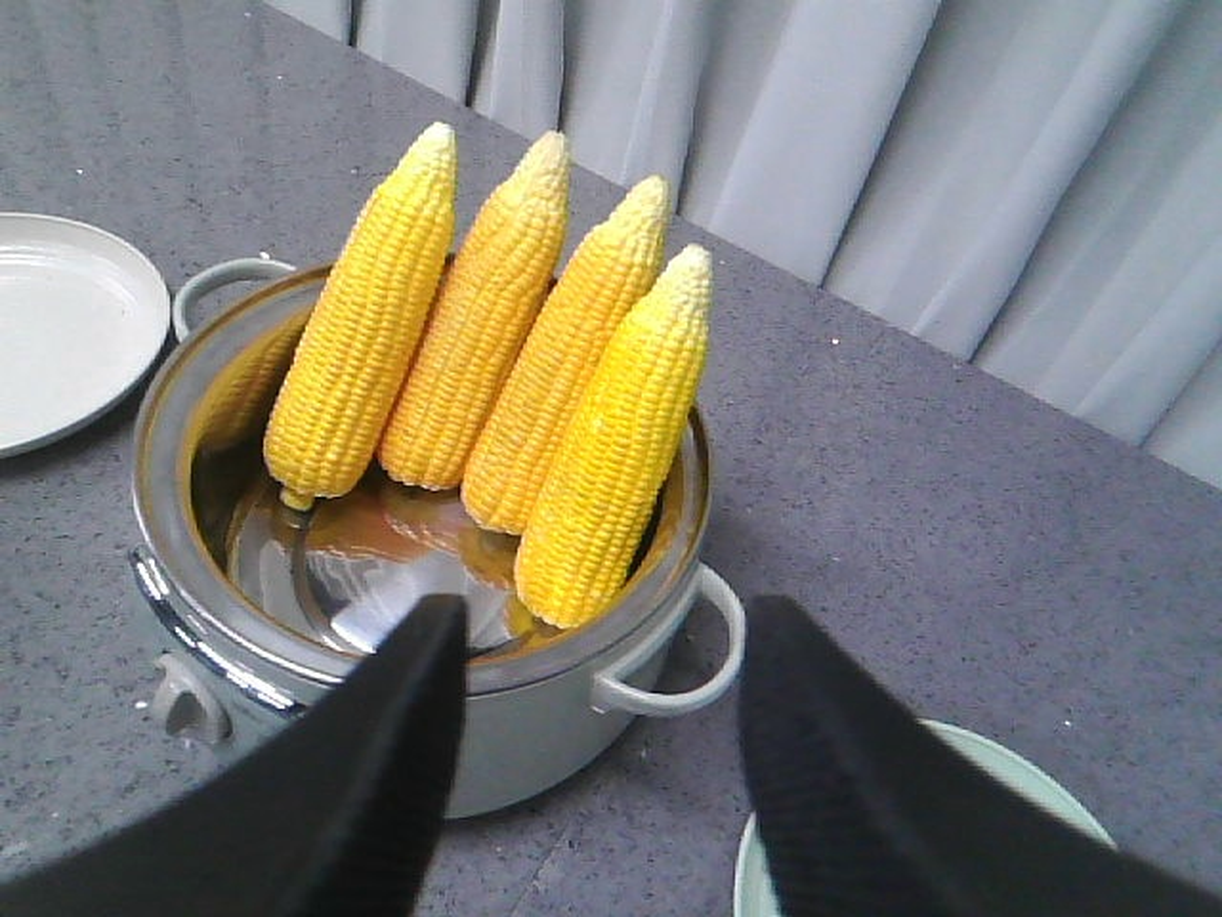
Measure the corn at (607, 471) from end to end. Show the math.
Actual size ~ 17.8 cm
Edge pixels: (547, 622), (698, 247)
Size in pixels = sqrt((698 - 547)**2 + (622 - 247)**2) = 404 px
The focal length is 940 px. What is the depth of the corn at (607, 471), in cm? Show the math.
Depth = focal length * actual size / size in pixels = 940 * 17.8 / 404 = 41.4 cm
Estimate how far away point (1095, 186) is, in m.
0.60
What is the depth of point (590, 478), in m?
0.40
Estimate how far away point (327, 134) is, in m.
0.76
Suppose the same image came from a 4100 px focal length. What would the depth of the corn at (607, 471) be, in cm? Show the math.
Depth = focal length * actual size / size in pixels = 4100 * 17.8 / 404 = 180.6 cm
